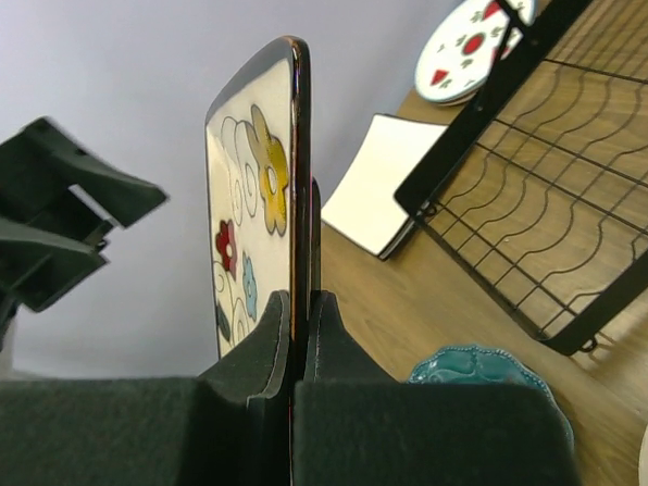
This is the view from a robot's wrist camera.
Let me know the depth of pixel 42,78. (in cm) Answer in JSON. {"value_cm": 58.5}
Does pixel 505,195 appear closer to the camera than pixel 73,297 in this picture? Answer in JSON. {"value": true}
Which is nearer in depth, pixel 24,87 or pixel 89,209? Answer in JSON. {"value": "pixel 89,209"}
Quick one: depth of pixel 381,179, in cm? Answer in JSON. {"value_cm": 67.3}
